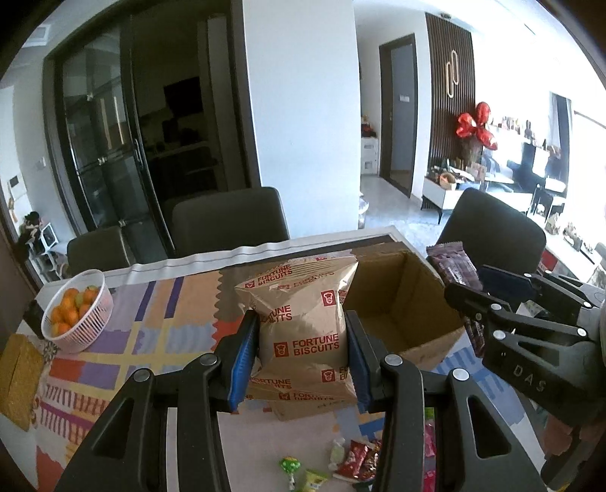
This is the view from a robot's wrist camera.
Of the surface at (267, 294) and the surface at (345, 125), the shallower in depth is the surface at (267, 294).
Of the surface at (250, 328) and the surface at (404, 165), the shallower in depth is the surface at (250, 328).
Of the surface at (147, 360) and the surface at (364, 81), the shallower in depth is the surface at (147, 360).
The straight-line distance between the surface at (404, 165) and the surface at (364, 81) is 155 centimeters.
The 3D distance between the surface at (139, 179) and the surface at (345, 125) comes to 132 centimeters.
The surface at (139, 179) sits 120 centimeters from the camera.
